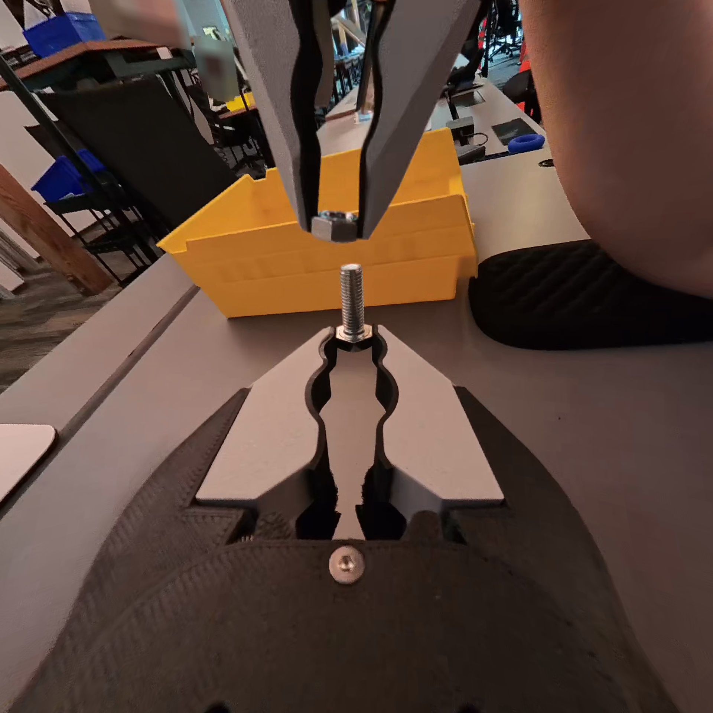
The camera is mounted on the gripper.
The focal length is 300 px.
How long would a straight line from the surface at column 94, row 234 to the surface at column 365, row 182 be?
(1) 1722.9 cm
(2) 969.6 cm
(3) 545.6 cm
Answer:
(3)
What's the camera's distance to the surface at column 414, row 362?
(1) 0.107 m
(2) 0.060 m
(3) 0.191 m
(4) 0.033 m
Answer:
(1)
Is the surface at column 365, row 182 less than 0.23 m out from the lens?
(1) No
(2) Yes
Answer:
(2)
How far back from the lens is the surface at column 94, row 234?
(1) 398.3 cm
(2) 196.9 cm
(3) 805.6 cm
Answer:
(1)
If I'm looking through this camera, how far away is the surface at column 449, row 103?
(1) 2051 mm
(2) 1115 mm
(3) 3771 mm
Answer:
(2)
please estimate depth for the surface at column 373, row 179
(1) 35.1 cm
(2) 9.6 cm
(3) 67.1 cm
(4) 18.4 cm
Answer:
(2)
